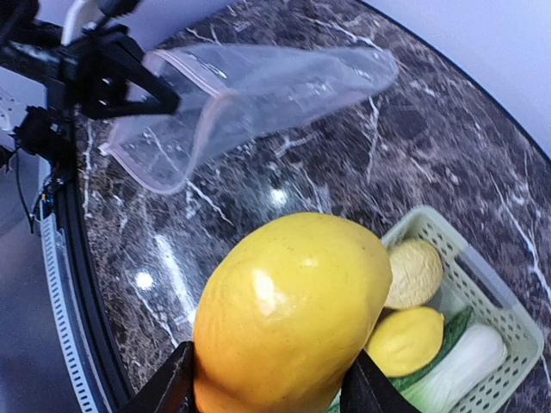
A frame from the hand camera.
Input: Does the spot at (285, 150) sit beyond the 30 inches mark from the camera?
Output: No.
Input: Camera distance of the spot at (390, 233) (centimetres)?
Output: ~26.1 centimetres.
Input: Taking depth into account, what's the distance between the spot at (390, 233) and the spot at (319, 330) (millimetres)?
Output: ~219 millimetres.
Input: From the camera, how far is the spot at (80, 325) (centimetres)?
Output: ~38.4 centimetres.
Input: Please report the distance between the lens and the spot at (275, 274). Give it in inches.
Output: ~2.8 inches.
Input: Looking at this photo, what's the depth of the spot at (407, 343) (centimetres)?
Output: ~23.4 centimetres.
